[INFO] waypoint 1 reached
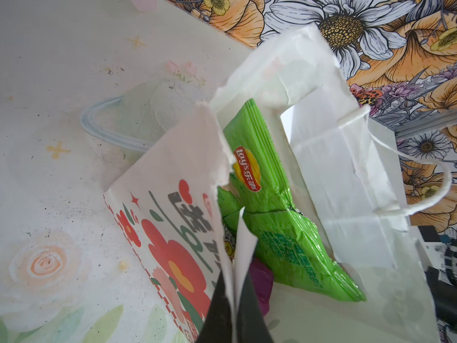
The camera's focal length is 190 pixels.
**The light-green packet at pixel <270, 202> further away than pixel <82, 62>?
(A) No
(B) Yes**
A

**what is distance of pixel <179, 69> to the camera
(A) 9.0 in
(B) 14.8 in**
B

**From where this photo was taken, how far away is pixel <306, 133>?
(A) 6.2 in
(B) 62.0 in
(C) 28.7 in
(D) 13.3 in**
A

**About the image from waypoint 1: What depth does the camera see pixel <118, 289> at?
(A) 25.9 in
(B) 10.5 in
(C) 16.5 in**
B

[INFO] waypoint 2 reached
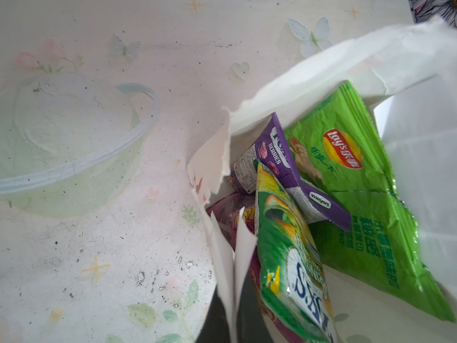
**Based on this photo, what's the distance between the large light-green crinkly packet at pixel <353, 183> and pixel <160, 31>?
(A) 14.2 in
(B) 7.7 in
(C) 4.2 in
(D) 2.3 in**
A

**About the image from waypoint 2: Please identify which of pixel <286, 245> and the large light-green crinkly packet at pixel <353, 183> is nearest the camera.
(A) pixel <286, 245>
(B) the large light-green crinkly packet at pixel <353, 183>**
A

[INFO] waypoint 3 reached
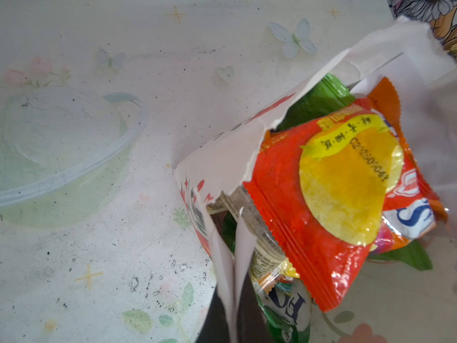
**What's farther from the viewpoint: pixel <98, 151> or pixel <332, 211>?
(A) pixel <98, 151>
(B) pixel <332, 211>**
A

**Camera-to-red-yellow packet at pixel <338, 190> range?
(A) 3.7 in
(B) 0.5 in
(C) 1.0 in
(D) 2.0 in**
A

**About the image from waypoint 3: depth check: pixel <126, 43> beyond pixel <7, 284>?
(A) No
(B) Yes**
B

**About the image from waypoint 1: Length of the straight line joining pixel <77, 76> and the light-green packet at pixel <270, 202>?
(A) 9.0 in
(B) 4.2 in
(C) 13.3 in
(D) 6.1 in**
C

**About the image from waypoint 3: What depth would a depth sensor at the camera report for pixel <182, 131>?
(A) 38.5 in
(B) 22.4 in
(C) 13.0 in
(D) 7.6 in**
C

